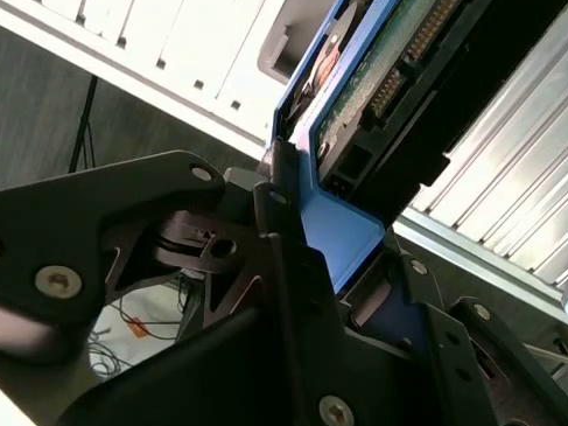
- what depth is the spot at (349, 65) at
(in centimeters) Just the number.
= 15.1
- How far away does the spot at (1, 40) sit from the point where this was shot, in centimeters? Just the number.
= 124.5
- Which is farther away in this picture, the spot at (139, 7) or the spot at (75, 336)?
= spot at (139, 7)
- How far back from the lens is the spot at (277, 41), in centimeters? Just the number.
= 42.2
